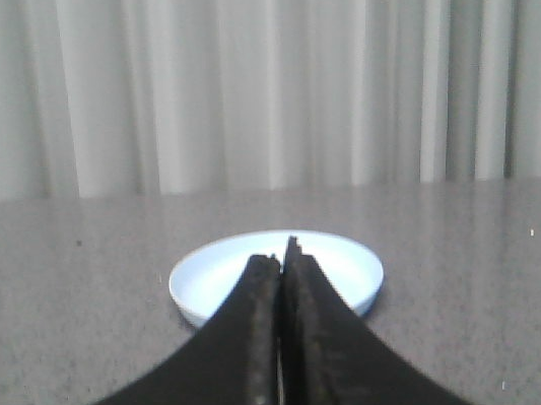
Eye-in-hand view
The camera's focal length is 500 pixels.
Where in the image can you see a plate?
(349, 265)
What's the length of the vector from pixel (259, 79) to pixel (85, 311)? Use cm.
About 43.4 centimetres, straight-line.
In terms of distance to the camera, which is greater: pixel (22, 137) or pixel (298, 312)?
That would be pixel (22, 137).
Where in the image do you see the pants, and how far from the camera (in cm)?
I can't see the pants here.
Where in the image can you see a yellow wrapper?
I can't answer that: there isn't a yellow wrapper in the photo.
